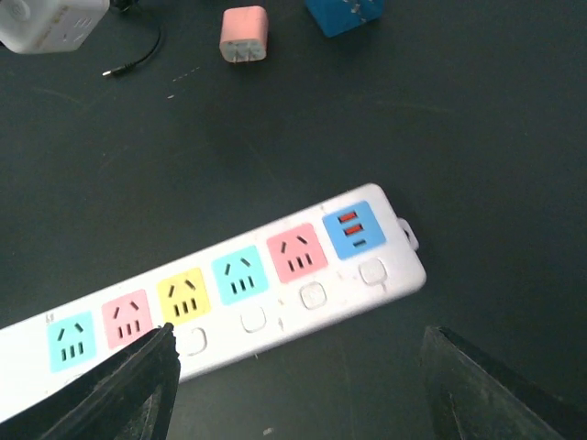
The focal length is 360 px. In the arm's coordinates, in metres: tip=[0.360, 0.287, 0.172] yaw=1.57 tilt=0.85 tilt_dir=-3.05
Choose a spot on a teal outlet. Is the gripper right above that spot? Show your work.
Teal outlet: pixel (71, 339)
Going straight down, the gripper lands at: (325, 359)
Offset right in the image ≈ -0.173 m
Offset up in the image ≈ 0.013 m
Image right, in the arm's axes = (cos(yaw), sin(yaw)) = (cos(1.57), sin(1.57)) = (0.001, 1.000)
Image up, in the arm's axes = (-sin(yaw), cos(yaw)) = (-1.000, 0.001)
Move = offset right × image right + offset up × image up = -0.173 × (0.001, 1.000) + 0.013 × (-1.000, 0.001) = (-0.013, -0.173) m
New position = tip + move = (0.360, 0.287) + (-0.013, -0.173) = (0.347, 0.114) m
Length of the move = √((-0.013)² + (-0.173)²) = 0.173 m
Lined up (within 0.02 m)? 0.173 ≥ 0.02, so no
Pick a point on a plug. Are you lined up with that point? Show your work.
Plug: pixel (245, 25)
Going straight down, the gripper lands at: (325, 359)
Offset right in the image ≈ -0.062 m
Offset up in the image ≈ 0.291 m
Image right, in the arm's axes = (cos(yaw), sin(yaw)) = (cos(1.57), sin(1.57)) = (0.001, 1.000)
Image up, in the arm's axes = (-sin(yaw), cos(yaw)) = (-1.000, 0.001)
Move = offset right × image right + offset up × image up = -0.062 × (0.001, 1.000) + 0.291 × (-1.000, 0.001) = (-0.291, -0.062) m
New position = tip + move = (0.360, 0.287) + (-0.291, -0.062) = (0.069, 0.225) m
Length of the move = √((-0.291)² + (-0.062)²) = 0.298 m
Lined up (within 0.02 m)? 0.298 ≥ 0.02, so no
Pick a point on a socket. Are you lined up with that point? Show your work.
Socket: pixel (296, 251)
Going straight down, the gripper lands at: (325, 359)
Offset right in the image ≈ -0.016 m
Offset up in the image ≈ 0.069 m
Image right, in the arm's axes = (cos(yaw), sin(yaw)) = (cos(1.57), sin(1.57)) = (0.001, 1.000)
Image up, in the arm's axes = (-sin(yaw), cos(yaw)) = (-1.000, 0.001)
Move = offset right × image right + offset up × image up = -0.016 × (0.001, 1.000) + 0.069 × (-1.000, 0.001) = (-0.069, -0.016) m
New position = tip + move = (0.360, 0.287) + (-0.069, -0.016) = (0.291, 0.271) m
Length of the move = √((-0.069)² + (-0.016)²) = 0.071 m
Lined up (within 0.02 m)? 0.071 ≥ 0.02, so no
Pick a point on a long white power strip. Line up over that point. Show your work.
Long white power strip: pixel (326, 263)
Going straight down, the gripper lands at: (325, 359)
Offset right in the image ≈ 0.004 m
Offset up in the image ≈ 0.060 m
Image right, in the arm's axes = (cos(yaw), sin(yaw)) = (cos(1.57), sin(1.57)) = (0.001, 1.000)
Image up, in the arm's axes = (-sin(yaw), cos(yaw)) = (-1.000, 0.001)
Move = offset right × image right + offset up × image up = 0.004 × (0.001, 1.000) + 0.060 × (-1.000, 0.001) = (-0.060, 0.004) m
New position = tip + move = (0.360, 0.287) + (-0.060, 0.004) = (0.300, 0.291) m
Length of the move = √((-0.060)² + 0.004²) = 0.060 m
Lined up to begin with (within 0.02 m)? 0.060 ≥ 0.02, so no
